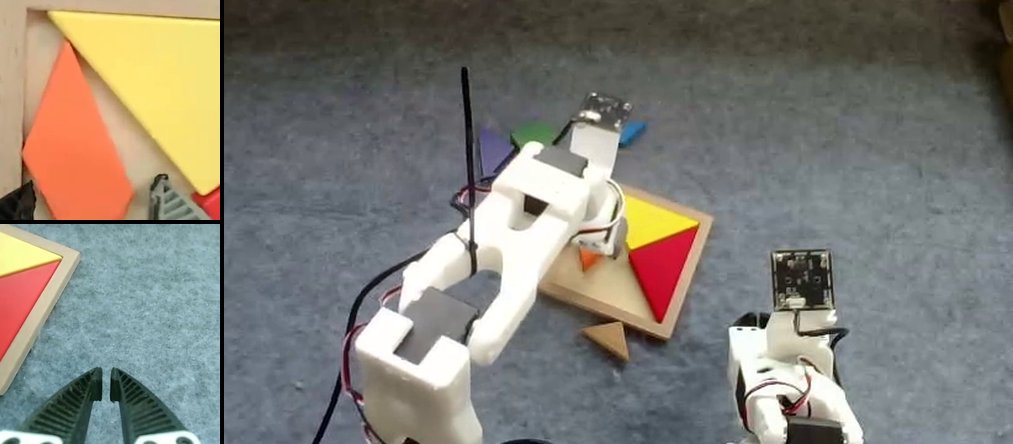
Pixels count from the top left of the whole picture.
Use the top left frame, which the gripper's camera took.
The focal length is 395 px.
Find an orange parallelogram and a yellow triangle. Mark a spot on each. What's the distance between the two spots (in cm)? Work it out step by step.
Orange parallelogram: at (75, 156), depth ≈ 11.7 cm
Yellow triangle: at (211, 94), depth ≈ 10.7 cm
Difference across the image ≈ 4.0 cm
Depth difference = 11.7 - 10.7 = 1.0 cm
Total distance = sqrt(difference across the image^2 + depth difference^2) = sqrt(4.0^2 + 1.0^2) = 4.1 cm
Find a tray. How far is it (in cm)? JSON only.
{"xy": [5, 85], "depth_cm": 11.1}
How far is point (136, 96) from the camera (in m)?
0.11
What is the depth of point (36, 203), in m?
0.13
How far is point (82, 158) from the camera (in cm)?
11.7
